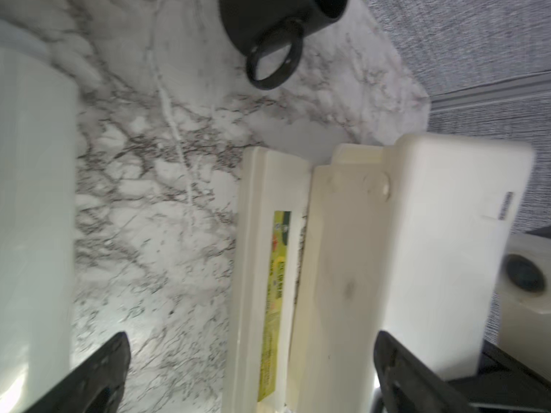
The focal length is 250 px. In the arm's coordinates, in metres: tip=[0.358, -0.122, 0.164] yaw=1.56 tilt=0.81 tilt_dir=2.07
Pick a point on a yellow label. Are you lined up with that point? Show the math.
Yellow label: at (281, 218)
Where the gripper would land if lowered vertically: (125, 254)
Offset right in the picture ≈ 0.163 m
Offset up in the picture ≈ 0.015 m
Picture right, in the arm's axes = (cos(yaw), sin(yaw)) = (cos(1.56), sin(1.56)) = (0.011, 1.000)
Picture up, in the arm's axes = (-sin(yaw), cos(yaw)) = (-1.000, 0.011)
Move = offset right × picture right + offset up × picture up = 0.163 × (0.011, 1.000) + 0.015 × (-1.000, 0.011) = (-0.013, 0.163) m
Goal = tip + move = (0.358, -0.122) + (-0.013, 0.163) = (0.345, 0.041) m
Distance to move = √((-0.013)² + 0.163²) = 0.164 m
Lined up (within 0.02 m)? 0.164 ≥ 0.02, so no
